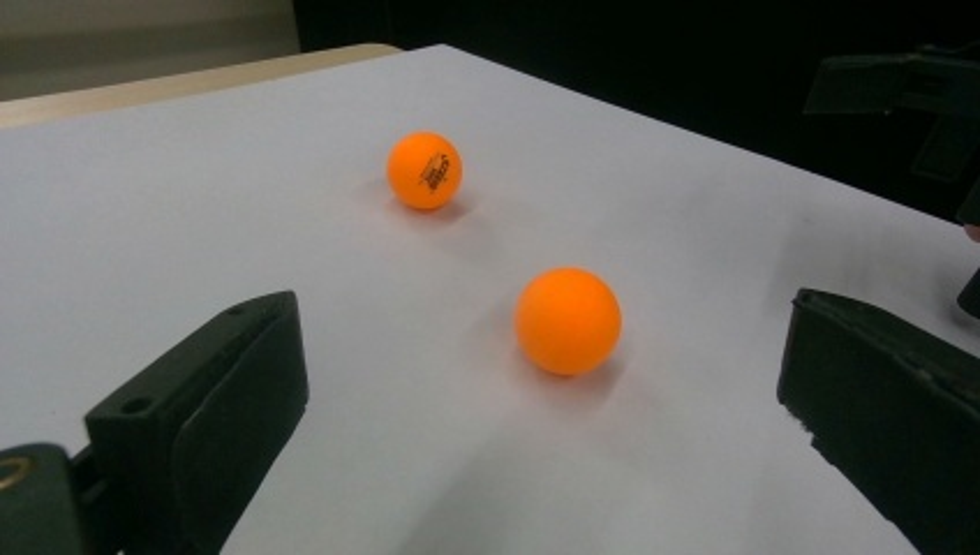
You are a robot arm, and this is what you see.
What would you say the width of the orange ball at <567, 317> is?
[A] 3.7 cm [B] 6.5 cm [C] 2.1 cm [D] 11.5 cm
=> [A]
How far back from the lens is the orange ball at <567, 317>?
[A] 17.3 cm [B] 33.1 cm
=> [A]
